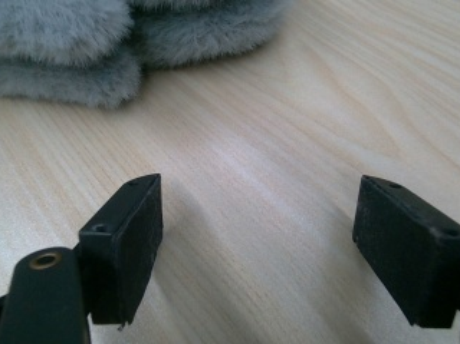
How far off is point (269, 18) from the grey furry mitten at (97, 43)? Give it in cm. Digits only.

7.5

What depth does the camera see point (331, 293) at? Give it in cm. Digits only.

9.8

How much distance separates the camera from the wooden table at (357, 108)? Give it in cm. Digits only.

13.3

Please report the distance between the lens and the grey furry mitten at (97, 43). Give it in cm. Digits only.

10.6

Estimate depth: point (269, 18). Give it in cm. Digits only.

13.8

If I'm looking through this camera, how far away is point (458, 161)? Give it in cm. Digits only.

12.1

